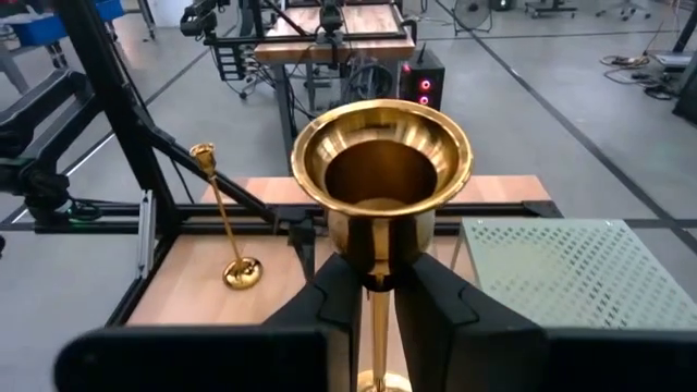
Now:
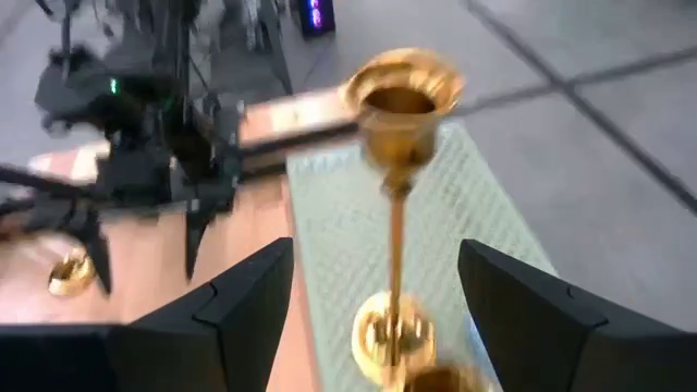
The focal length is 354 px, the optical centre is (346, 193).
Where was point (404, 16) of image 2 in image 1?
[505, 130]
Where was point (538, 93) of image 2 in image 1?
[645, 227]
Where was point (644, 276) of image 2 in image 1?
out of view
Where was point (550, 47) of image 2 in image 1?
[660, 185]
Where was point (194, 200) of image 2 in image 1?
hidden
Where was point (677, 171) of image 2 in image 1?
out of view
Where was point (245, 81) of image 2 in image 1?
hidden
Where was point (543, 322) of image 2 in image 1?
on the gripper
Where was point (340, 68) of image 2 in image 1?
hidden
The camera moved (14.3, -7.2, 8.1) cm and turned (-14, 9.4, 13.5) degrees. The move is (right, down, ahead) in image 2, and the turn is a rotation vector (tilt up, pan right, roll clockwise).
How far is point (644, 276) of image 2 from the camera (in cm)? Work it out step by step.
In image 1: out of view, so can't triangulate
Estimated depth ≈ 125.1 cm
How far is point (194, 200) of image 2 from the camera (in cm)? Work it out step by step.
In image 1: hidden, so can't triangulate
Estimated depth ≈ 38.8 cm
